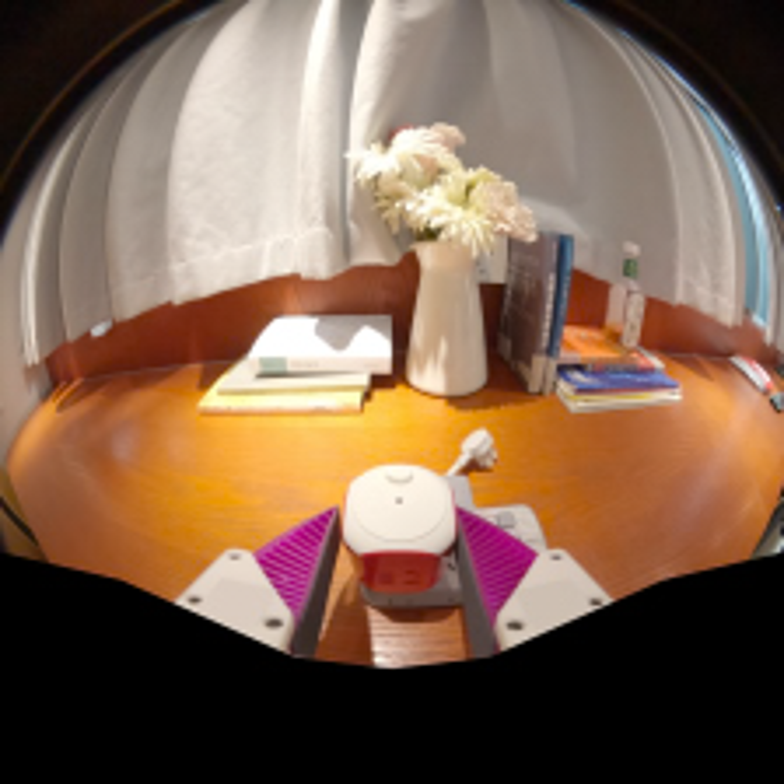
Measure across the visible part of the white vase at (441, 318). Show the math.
Actual size ~ 9.3 cm
Opposite edges: (414, 318), (481, 318)
Apparent size = 481 - 414 = 67 px
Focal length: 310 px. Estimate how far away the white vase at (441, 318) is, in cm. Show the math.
Distance = focal length * actual size / apparent size = 310 * 9.3 / 67 = 43.0 cm
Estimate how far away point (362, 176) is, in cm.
28.1
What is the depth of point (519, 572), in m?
0.09
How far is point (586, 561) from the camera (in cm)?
19.4
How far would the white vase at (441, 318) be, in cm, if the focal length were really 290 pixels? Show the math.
Distance = focal length * actual size / apparent size = 290 * 9.3 / 67 = 40.3 cm
